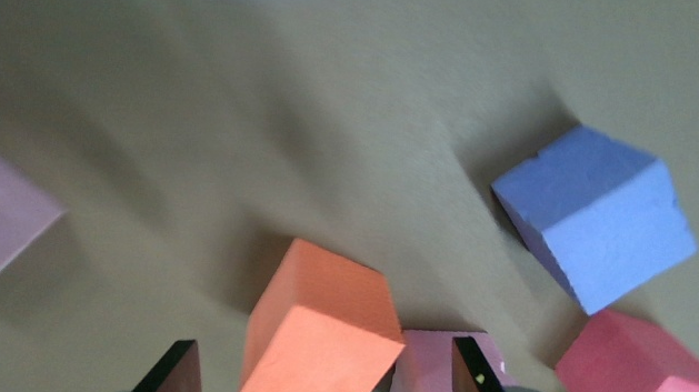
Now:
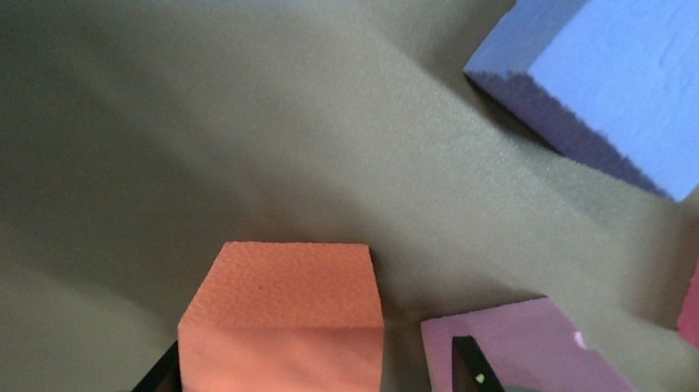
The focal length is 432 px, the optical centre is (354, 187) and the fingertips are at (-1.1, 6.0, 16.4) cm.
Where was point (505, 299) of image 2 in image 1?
[461, 328]
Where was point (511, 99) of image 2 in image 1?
[518, 223]
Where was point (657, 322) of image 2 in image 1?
[545, 362]
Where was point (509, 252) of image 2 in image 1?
[474, 299]
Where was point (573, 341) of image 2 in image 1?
[499, 367]
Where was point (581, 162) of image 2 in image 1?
[540, 263]
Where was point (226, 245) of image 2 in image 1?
[296, 241]
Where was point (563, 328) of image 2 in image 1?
[495, 357]
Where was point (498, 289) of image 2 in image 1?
[459, 320]
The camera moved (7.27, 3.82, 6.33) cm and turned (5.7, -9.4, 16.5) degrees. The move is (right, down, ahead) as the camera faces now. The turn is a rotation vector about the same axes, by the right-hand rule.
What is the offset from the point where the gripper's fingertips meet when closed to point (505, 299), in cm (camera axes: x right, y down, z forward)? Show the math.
In image 1: (461, 328)
Lens distortion: small
Without the rotation = (461, 328) rotated by (-5.7, 9.4, -16.5) degrees = (592, 337)
Disparity in x = 592 − 505 = 87 px
Pixels from centre = 592 − 354 = 238 px
Depth = (focal length × move right − pixels from centre × move ahead) / disparity = (432 × 7.27 − 238 × 6.33) / 87 = (3140.64 − 1506.54) / 87 = 1634.1 / 87 = 18.8 cm
Right of the camera = (x − centre x) × depth / focal length = (505 − 354) × 18.8 / 432 = 6.6 cm
Down from the camera = (y − centre y) × depth / focal length = (299 − 187) × 18.8 / 432 = 4.9 cm
Offset = (right, down, depth) − fingertips = (6.6, 4.9, 18.8) − (-1.1, 6.0, 16.4) = (7.7, -1.1, 2.4) cm
Between the fingers? no
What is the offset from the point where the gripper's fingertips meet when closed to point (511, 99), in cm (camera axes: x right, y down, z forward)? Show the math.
In image 1: (518, 223)
Lens distortion: small
Without the rotation = (518, 223) rotated by (-5.7, 9.4, -16.5) degrees = (617, 207)
Disparity in y = 207 − 99 = 108 px
Pixels from centre = 207 − 187 = 20 px
Depth = (focal length × move down − pixels from centre × move ahead) / disparity = (432 × 3.82 − 20 × 6.33) / 108 = (1650.24 − 126.6) / 108 = 1523.64 / 108 = 14.1 cm
Right of the camera = (x − centre x) × depth / focal length = (511 − 354) × 14.1 / 432 = 5.1 cm
Down from the camera = (y − centre y) × depth / focal length = (99 − 187) × 14.1 / 432 = -2.9 cm
Offset = (right, down, depth) − fingertips = (5.1, -2.9, 14.1) − (-1.1, 6.0, 16.4) = (6.2, -8.9, -2.3) cm
Between the fingers? no
